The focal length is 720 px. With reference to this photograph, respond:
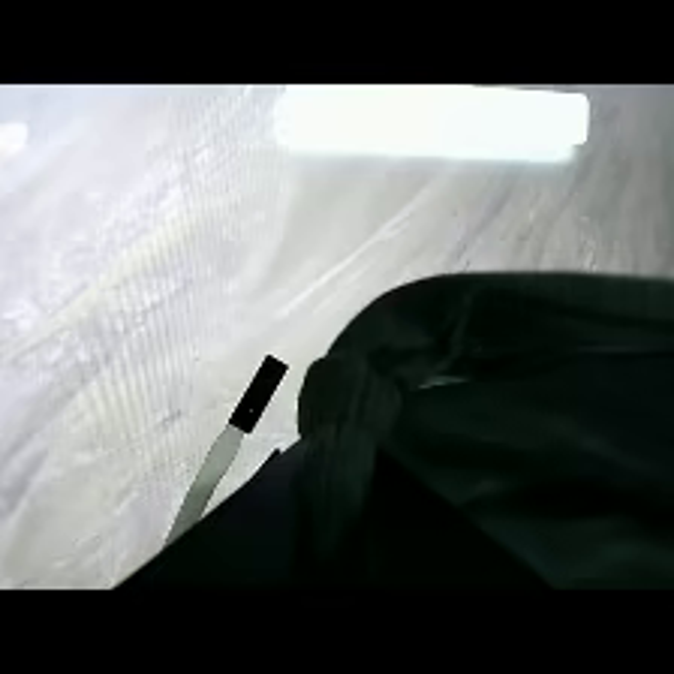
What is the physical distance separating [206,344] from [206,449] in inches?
2.08

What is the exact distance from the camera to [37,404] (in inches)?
13.58

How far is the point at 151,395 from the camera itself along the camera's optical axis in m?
0.356

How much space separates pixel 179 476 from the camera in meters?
0.359

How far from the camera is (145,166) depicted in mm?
349

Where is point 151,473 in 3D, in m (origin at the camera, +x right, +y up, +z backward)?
(-0.080, -0.062, -0.357)

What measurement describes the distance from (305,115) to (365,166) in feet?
0.130

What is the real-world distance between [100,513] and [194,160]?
17.8cm

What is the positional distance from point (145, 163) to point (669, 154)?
0.287 metres

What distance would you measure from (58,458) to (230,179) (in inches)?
6.29

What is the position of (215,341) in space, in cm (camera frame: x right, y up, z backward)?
(-5.0, 0.4, -36.0)

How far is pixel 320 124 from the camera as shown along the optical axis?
365 millimetres

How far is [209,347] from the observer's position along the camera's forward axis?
360mm

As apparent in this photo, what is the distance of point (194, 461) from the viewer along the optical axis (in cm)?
36.1

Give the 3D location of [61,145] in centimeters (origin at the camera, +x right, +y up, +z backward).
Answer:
(-11.9, 9.6, -34.1)

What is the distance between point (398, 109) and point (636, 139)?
138 mm

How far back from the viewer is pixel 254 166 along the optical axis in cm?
35.9

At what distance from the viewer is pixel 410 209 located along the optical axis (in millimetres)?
377
